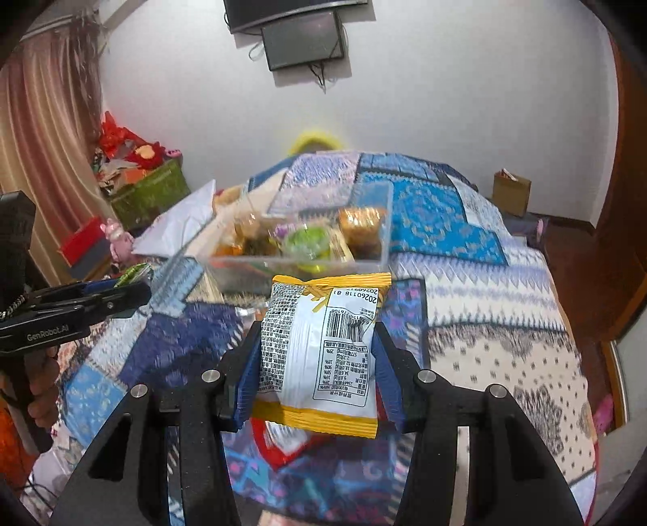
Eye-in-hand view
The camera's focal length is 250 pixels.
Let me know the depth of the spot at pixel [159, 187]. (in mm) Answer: 1349 mm
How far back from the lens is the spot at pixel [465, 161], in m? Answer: 1.147 m
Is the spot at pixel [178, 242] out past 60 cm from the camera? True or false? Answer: true
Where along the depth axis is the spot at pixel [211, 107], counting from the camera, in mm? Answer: 1225 mm
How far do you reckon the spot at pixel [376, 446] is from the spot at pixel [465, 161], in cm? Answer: 147.6 cm
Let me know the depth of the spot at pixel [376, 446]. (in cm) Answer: 16.2 cm
